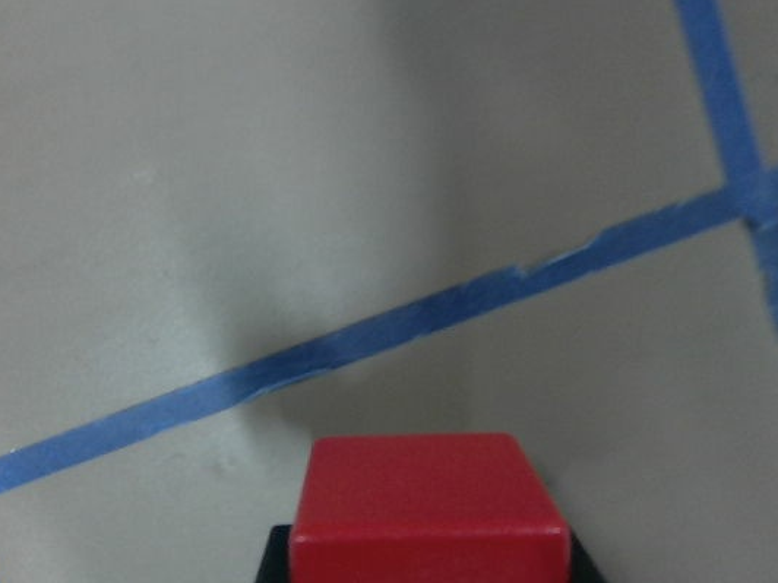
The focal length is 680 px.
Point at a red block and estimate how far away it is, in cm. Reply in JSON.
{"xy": [430, 539], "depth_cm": 11.9}
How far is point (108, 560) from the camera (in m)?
0.197
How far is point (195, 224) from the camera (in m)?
0.179
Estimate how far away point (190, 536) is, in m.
0.195
